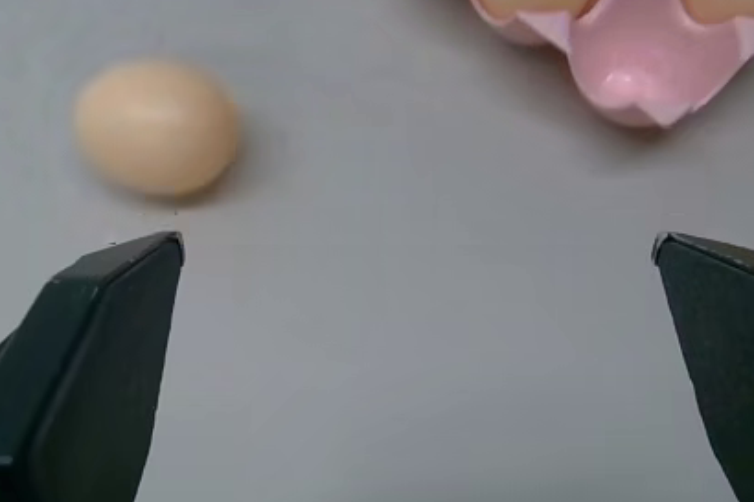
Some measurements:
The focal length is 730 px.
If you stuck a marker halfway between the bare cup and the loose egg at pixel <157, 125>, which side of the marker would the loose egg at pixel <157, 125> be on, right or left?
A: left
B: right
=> A
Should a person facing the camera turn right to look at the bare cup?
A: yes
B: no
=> B
